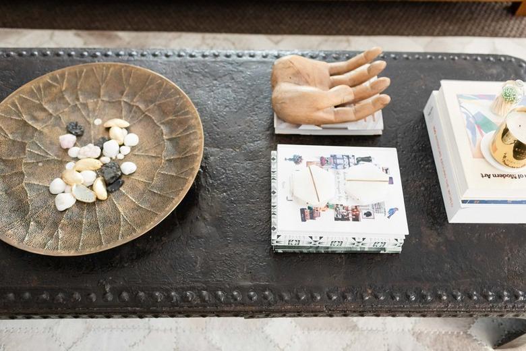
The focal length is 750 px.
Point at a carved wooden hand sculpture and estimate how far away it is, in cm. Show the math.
Position in the image: (328, 89)
Opposite edges: (272, 93), (390, 82)
Span in the image = sqrt((390 - 272)**2 + (93 - 82)**2) = 119 px
Physical span ~ 21.2 cm
Depth = focal length * physical span / span in the image = 750 * 21.2 / 119 = 133.6 cm
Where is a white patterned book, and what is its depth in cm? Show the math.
Position in the image: (338, 208)
Opposite edges: (272, 192), (404, 214)
Span in the image = sqrt((404 - 272)**2 + (214 - 192)**2) = 134 px
Physical span ~ 22.4 cm
Depth = focal length * physical span / span in the image = 750 * 22.4 / 134 = 125.4 cm
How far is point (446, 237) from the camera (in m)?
1.289
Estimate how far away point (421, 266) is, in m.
1.264
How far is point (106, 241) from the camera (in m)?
1.228
